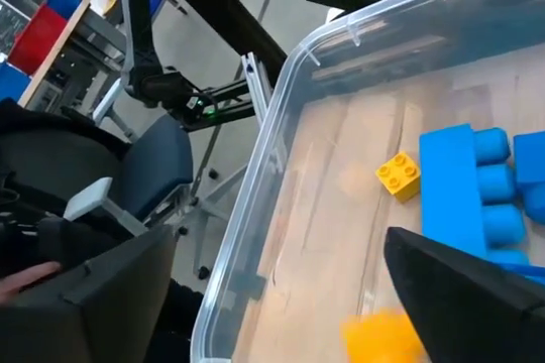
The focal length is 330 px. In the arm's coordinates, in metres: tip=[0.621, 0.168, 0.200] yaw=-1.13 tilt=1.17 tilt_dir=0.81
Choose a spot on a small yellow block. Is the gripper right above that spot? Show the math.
Small yellow block: pixel (399, 173)
Where the gripper would land: (452, 345)
Gap right in the image ~ 0.010 m, after correcting for the viewing angle (in raw pixels, the point is left of the landing spot)
Gap up in the image ~ 0.134 m
Image right, in the arm's axes = (cos(yaw), sin(yaw)) = (cos(-1.13), sin(-1.13)) = (0.427, -0.904)
Image up, in the arm's axes = (-sin(yaw), cos(yaw)) = (0.904, 0.427)
Move = gap right * image right + gap up * image up = 0.010 * (0.427, -0.904) + 0.134 * (0.904, 0.427) = (0.125, 0.048) m
New position = tip + move = (0.621, 0.168) + (0.125, 0.048) = (0.746, 0.216) m
Distance to move = sqrt(0.125**2 + 0.048**2) = 0.134 m
Lined up (within 0.02 m)? 0.134 >= 0.02, so no
